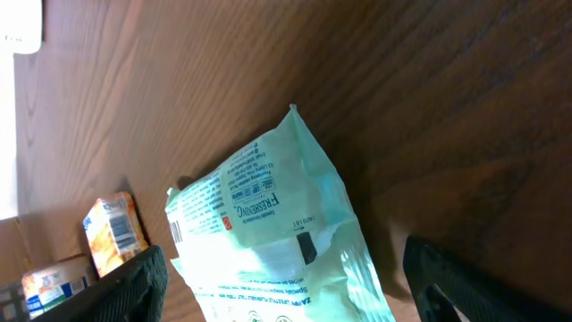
What move in the gripper's own frame would carry the fingertips to the packet at 269,224? Answer in a sentence.
The hand-frame displacement from the fingertips to the packet at 269,224 is 0.005m to the left, 0.008m up and 0.012m forward.
